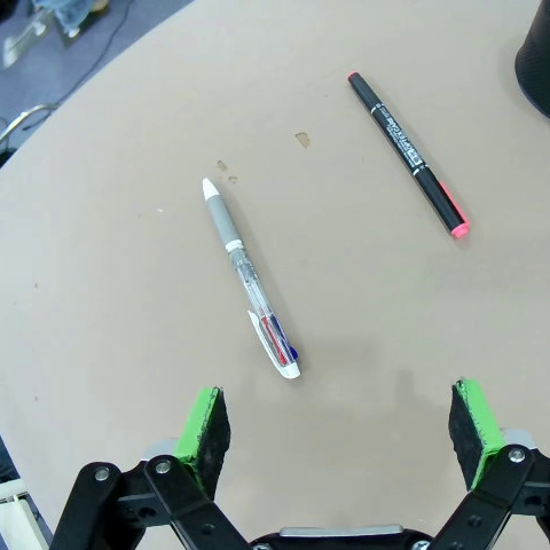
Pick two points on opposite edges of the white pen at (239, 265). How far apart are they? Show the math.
Actual size ≈ 13.7 cm
Edges: (203, 188), (294, 379)
Apparent size = √((294 - 203)² + (379 - 188)²) = 212 px
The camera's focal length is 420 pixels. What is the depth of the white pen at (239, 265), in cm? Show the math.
Depth = focal length × actual size / apparent size = 420 × 13.7 / 212 = 27.1 cm
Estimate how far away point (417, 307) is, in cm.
24.3
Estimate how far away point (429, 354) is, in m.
0.239
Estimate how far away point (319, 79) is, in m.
0.270
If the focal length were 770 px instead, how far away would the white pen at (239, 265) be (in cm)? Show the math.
Depth = focal length × actual size / apparent size = 770 × 13.7 / 212 = 49.8 cm
